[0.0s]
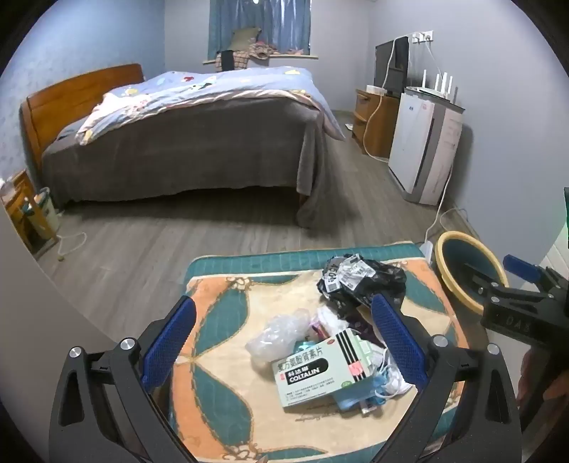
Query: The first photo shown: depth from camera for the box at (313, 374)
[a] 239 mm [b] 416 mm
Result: [a] 239 mm
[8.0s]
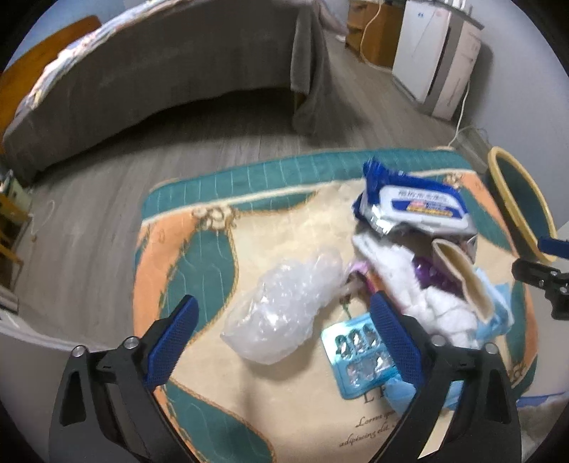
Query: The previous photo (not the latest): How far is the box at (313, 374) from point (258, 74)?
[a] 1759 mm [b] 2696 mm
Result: [a] 1759 mm
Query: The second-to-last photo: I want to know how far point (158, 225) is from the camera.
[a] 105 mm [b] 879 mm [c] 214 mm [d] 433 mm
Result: [b] 879 mm
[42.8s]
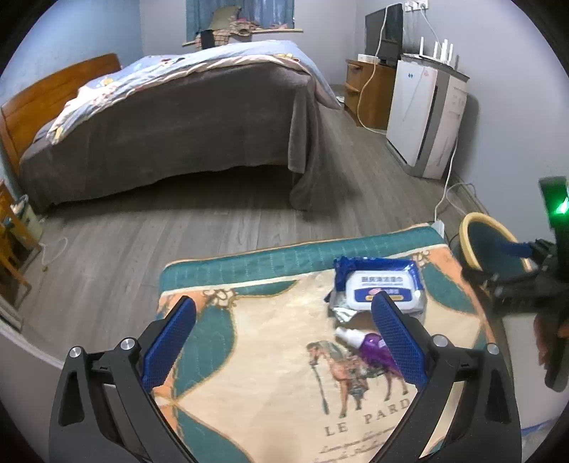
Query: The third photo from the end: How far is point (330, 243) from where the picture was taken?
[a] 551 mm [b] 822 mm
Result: [b] 822 mm
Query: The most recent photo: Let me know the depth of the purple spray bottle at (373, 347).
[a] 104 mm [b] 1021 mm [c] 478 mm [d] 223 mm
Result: [d] 223 mm
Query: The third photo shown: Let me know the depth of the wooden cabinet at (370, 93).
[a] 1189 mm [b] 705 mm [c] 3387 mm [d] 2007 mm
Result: [a] 1189 mm
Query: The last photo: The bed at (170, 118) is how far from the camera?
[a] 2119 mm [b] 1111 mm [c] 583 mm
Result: [c] 583 mm
